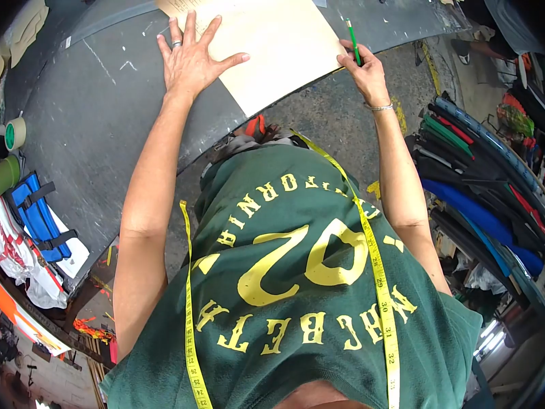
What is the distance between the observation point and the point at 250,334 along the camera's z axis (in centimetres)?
14.8

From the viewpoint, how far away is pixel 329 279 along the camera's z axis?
0.601ft

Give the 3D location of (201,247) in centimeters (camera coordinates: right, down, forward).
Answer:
(-10.0, 6.0, 28.1)

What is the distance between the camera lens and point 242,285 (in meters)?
0.200

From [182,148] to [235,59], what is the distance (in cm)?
20.0

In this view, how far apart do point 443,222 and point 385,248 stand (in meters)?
2.484

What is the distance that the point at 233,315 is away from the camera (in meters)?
0.162

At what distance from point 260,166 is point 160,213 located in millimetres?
162

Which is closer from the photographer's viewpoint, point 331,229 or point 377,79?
point 331,229

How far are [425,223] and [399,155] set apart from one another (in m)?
0.128

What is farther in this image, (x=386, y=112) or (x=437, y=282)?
(x=386, y=112)

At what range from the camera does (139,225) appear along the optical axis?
0.818 ft

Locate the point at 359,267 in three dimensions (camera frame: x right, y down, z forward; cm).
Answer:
(8.7, 6.3, 19.0)

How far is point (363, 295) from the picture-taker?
0.169 m

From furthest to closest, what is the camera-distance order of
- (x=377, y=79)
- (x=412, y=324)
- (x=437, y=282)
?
(x=377, y=79) > (x=437, y=282) > (x=412, y=324)

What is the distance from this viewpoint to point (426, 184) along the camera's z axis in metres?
1.739

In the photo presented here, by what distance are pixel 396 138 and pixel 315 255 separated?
0.869 ft

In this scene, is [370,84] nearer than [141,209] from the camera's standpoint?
No

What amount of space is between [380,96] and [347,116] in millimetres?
1116

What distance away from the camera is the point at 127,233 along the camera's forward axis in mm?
237

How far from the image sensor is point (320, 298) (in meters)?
0.154

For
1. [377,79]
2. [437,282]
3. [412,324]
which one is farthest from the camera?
[377,79]

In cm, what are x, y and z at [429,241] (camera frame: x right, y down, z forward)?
(25.6, 5.8, 26.8)
